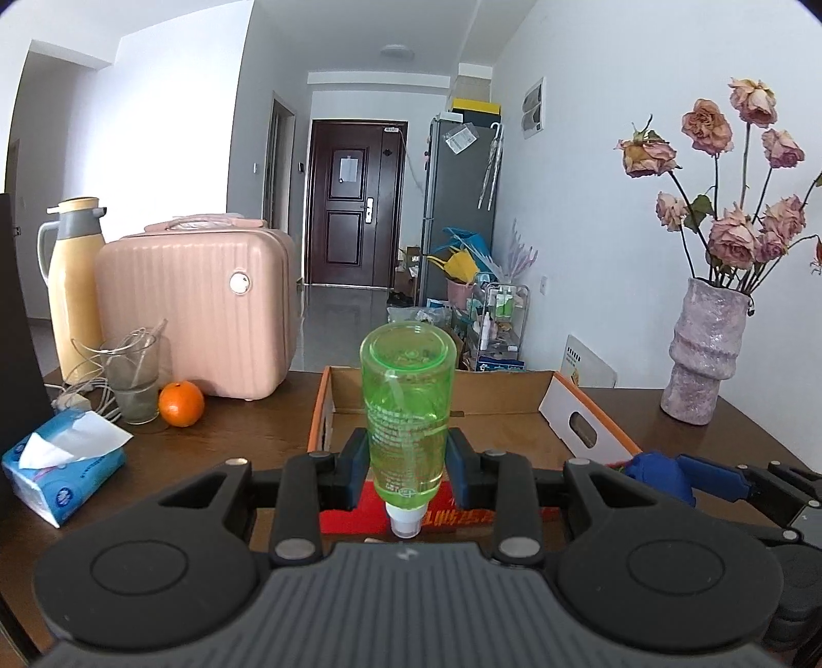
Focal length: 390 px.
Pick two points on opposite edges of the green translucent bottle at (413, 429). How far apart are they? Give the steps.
True size ≈ 2.7 cm
Opposite edges: (368, 432), (447, 427)
Apparent size = √((447 - 368)² + (432 - 427)²) = 79 px
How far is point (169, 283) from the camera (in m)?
0.438
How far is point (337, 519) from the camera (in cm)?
30.6
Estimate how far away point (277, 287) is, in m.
0.479
